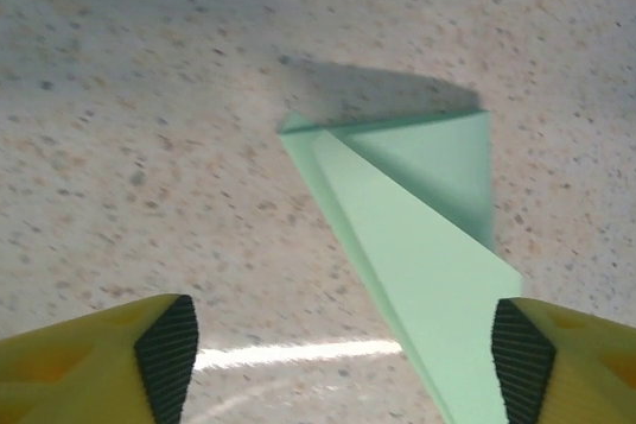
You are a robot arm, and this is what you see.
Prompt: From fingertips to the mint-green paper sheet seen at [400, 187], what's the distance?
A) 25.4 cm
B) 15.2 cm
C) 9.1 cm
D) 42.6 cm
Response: C) 9.1 cm

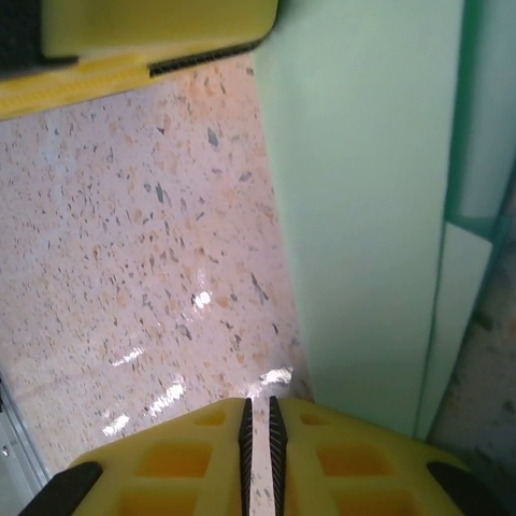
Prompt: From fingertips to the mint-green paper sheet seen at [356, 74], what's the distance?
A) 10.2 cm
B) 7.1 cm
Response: B) 7.1 cm

